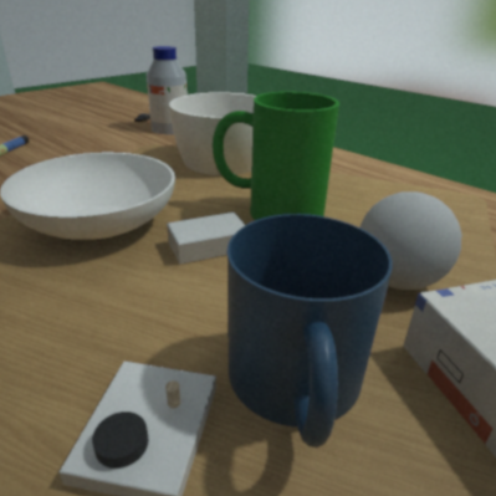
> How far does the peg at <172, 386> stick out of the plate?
around 1.1 centimetres
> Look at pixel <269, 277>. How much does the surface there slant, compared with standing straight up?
around 0 deg
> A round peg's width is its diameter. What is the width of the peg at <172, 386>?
around 0.6 centimetres
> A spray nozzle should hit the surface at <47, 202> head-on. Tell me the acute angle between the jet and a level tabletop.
around 55 deg
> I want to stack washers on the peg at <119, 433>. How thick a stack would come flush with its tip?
around 0.7 centimetres
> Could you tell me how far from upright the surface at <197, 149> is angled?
around 12 deg
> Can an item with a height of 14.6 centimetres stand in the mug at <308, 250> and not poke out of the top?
no
